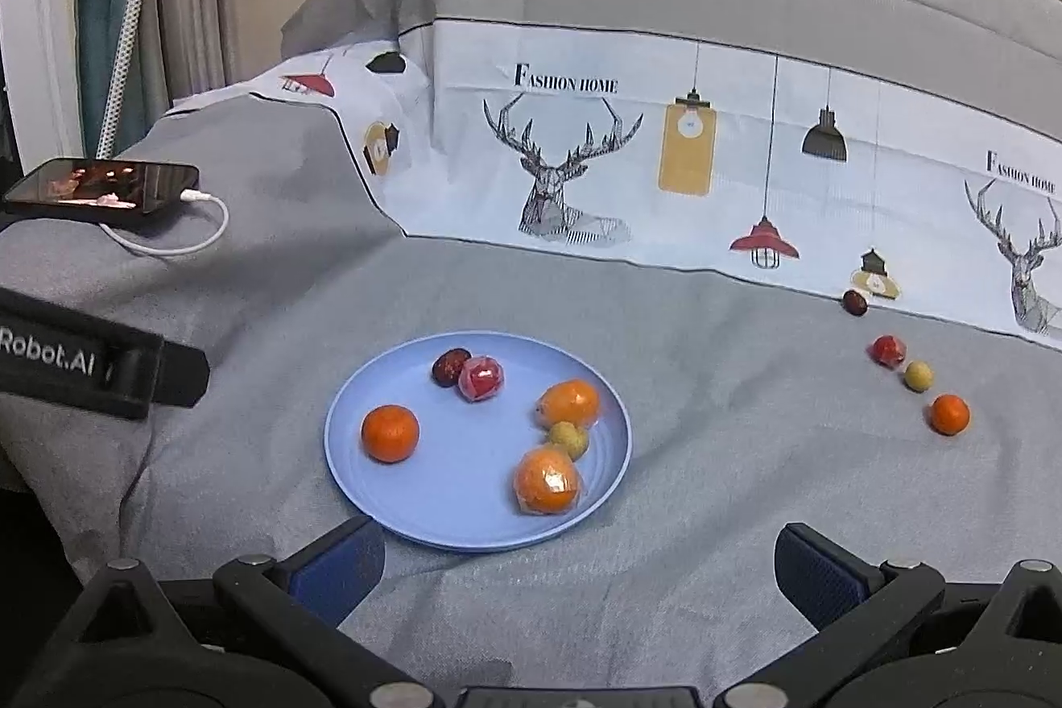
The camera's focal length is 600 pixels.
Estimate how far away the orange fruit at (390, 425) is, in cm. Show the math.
Physical size ≈ 3.8 cm
Edges: (390, 404), (390, 462)
Apparent size = 462 - 404 = 58 px
Depth = focal length * physical size / apparent size = 600 * 3.8 / 58 = 39.3 cm
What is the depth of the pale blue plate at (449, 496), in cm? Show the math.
Physical size ≈ 20.2 cm
Edges: (324, 441), (631, 441)
Apparent size = 631 - 324 = 307 px
Depth = focal length * physical size / apparent size = 600 * 20.2 / 307 = 39.5 cm
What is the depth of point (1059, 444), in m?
0.450
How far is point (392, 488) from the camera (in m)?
0.366
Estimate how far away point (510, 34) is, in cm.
66.1
